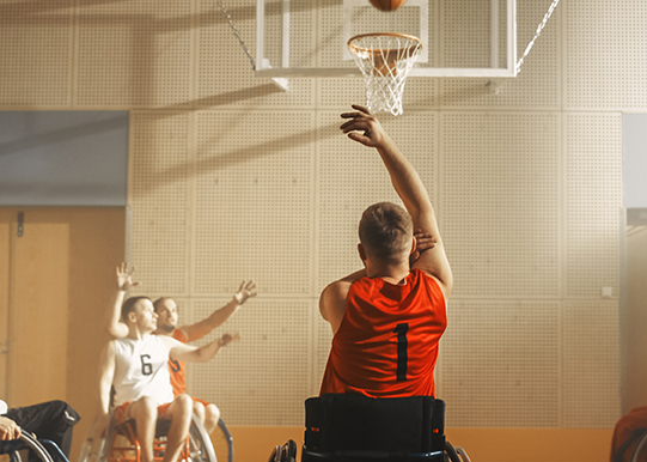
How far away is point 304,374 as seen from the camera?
5.63 metres

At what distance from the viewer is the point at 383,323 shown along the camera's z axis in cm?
236

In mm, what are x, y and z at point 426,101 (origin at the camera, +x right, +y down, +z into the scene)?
(718, -899, 5740)

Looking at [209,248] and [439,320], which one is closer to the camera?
[439,320]

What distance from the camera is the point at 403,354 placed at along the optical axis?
2371 millimetres

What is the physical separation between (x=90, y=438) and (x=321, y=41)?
3.06 metres

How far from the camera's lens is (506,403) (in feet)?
18.0

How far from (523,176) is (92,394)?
3.39 meters

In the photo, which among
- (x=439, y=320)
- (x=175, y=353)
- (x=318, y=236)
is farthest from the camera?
(x=318, y=236)

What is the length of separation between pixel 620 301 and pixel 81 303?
3.78 metres

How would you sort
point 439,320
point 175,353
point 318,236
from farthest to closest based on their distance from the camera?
point 318,236
point 175,353
point 439,320

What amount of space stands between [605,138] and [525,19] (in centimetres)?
101

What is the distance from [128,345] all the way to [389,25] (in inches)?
110

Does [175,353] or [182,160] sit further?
[182,160]

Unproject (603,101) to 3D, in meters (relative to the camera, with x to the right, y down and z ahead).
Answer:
(1.95, -0.91, 5.64)

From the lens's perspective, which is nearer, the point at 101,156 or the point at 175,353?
the point at 175,353

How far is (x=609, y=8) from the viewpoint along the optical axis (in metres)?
5.71

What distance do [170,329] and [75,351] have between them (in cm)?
143

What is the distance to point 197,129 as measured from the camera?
5.87m

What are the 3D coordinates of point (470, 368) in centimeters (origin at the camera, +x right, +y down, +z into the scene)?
(100, 93, 553)

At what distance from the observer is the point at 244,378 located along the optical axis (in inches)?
223

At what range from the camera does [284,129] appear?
5.82 meters

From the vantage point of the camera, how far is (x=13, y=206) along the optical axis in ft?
19.6
